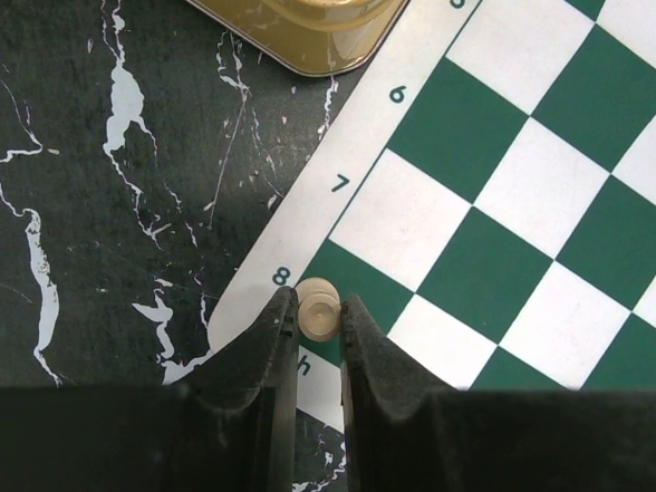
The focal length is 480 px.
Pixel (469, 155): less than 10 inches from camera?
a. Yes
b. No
a.
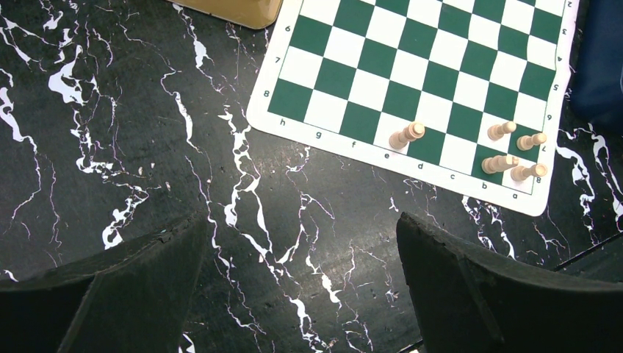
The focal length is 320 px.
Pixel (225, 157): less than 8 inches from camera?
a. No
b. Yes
a.
